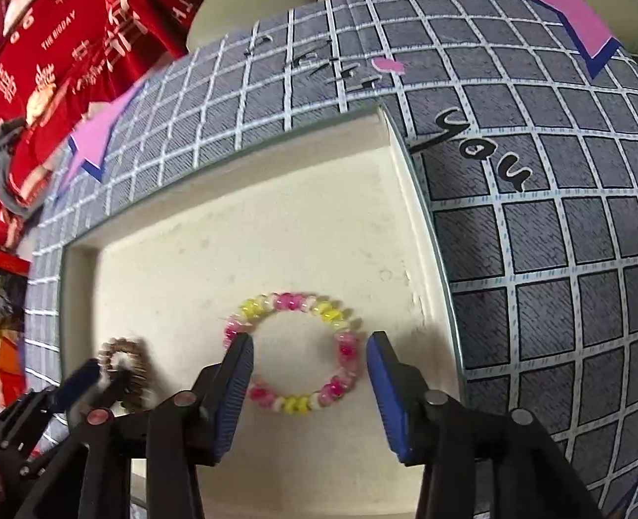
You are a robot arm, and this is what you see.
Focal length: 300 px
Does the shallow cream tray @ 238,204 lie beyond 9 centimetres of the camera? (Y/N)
Y.
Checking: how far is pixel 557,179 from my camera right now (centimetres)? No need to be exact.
13 centimetres.
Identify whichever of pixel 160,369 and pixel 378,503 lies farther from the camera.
Pixel 160,369.
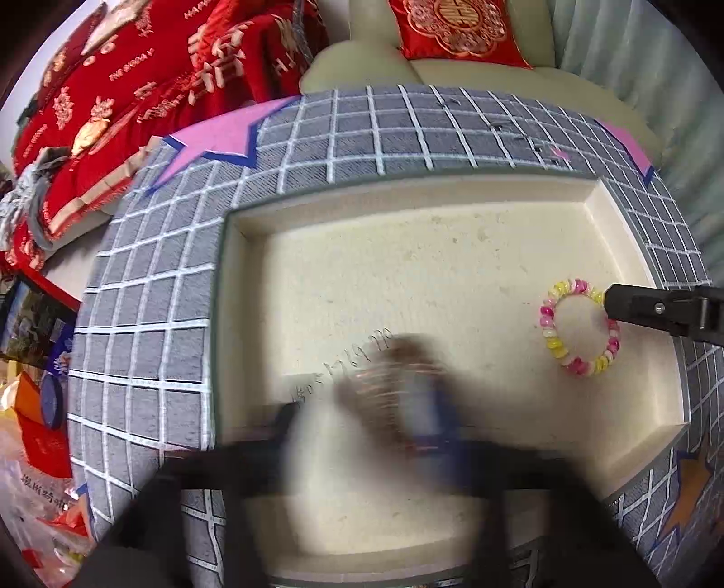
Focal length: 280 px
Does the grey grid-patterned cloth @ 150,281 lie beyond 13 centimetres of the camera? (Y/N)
Y.
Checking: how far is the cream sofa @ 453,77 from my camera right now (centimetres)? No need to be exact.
47 centimetres.
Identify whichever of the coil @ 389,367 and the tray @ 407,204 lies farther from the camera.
The tray.
